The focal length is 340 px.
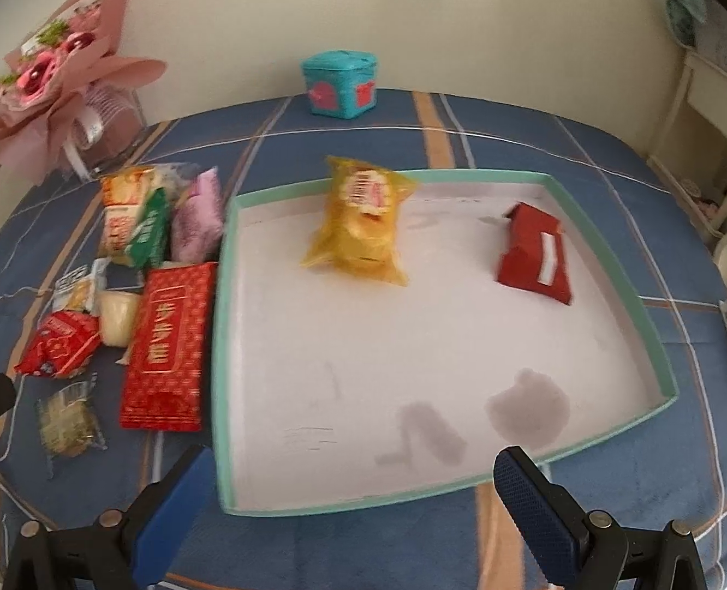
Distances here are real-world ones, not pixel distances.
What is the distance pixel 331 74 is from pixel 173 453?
41.4 centimetres

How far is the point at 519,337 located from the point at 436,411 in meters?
0.078

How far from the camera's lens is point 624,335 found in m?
0.204

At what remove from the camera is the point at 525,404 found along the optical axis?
17.8 cm

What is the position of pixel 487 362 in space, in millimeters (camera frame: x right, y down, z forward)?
(77, 40, 195)

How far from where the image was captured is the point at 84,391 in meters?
0.170

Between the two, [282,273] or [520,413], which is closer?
[520,413]

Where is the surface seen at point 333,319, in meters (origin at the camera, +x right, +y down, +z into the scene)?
(-0.019, 0.016, 0.214)

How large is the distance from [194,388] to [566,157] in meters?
0.473

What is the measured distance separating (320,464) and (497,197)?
26.8 centimetres

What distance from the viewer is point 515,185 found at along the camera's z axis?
0.283 m

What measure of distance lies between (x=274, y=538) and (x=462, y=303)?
0.184 meters

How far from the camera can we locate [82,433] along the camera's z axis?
15.2 centimetres

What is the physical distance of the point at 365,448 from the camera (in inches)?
6.54

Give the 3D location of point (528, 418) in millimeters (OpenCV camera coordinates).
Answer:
(99, 70, 173)

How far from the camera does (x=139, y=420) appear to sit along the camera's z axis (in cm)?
15.8

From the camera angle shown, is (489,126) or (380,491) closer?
(380,491)

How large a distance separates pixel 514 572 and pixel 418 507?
0.228 feet

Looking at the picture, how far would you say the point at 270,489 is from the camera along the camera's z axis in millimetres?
152

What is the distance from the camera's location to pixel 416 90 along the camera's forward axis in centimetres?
46.5

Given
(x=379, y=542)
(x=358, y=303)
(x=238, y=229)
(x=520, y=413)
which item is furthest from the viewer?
(x=238, y=229)

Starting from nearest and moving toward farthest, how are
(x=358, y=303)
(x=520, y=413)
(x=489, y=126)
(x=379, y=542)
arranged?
1. (x=379, y=542)
2. (x=520, y=413)
3. (x=358, y=303)
4. (x=489, y=126)

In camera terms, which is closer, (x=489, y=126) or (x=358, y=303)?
(x=358, y=303)
